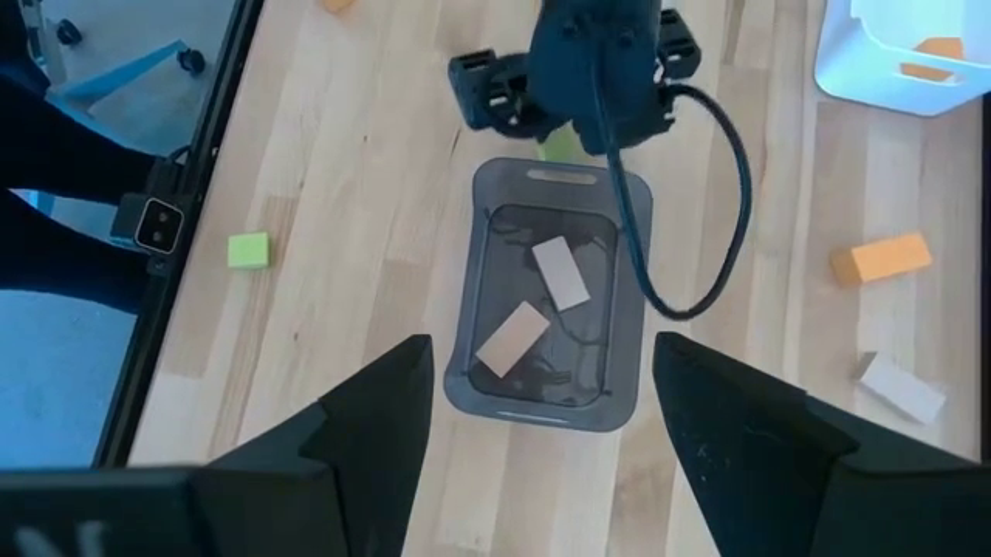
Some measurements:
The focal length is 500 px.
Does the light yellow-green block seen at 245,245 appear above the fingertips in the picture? yes
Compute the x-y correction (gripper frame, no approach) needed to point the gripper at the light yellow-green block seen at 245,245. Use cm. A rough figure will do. left 24 centimetres / down 8 centimetres
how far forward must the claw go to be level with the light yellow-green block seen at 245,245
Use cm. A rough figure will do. approx. 34 centimetres
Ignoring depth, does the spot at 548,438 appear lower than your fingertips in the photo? yes
